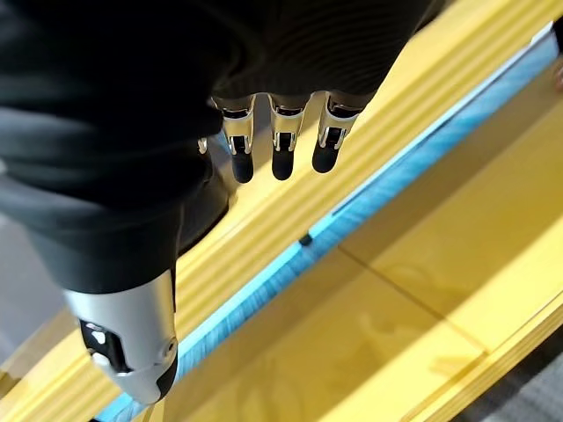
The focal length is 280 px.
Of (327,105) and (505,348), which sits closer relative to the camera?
(327,105)

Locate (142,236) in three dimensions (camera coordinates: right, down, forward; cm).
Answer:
(-2.9, 0.3, 6.4)

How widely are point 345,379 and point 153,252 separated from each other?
19.26 inches

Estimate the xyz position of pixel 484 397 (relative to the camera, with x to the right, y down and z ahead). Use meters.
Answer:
(0.366, 0.293, 0.466)

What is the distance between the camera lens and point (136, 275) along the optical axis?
6.9 centimetres

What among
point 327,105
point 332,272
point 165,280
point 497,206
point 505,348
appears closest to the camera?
point 165,280

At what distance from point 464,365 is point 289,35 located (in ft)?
1.482

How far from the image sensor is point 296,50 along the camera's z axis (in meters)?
0.067

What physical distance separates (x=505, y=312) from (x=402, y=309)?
137 mm

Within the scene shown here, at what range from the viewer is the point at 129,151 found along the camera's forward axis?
50 millimetres

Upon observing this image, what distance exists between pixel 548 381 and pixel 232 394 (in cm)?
56.9

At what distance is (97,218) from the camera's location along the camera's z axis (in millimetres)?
55

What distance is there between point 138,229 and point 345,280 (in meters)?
0.593

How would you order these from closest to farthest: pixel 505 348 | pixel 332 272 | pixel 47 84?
1. pixel 47 84
2. pixel 505 348
3. pixel 332 272

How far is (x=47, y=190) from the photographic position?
51mm

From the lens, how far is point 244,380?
628 millimetres

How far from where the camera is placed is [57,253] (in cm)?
6.0

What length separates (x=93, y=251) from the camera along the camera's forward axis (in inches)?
2.39

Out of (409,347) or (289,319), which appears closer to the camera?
(409,347)

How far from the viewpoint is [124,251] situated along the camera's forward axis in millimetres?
64

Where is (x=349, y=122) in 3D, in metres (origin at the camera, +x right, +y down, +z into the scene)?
(0.040, -0.051, 0.138)

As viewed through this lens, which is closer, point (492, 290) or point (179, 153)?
point (179, 153)

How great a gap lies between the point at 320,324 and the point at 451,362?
244 mm
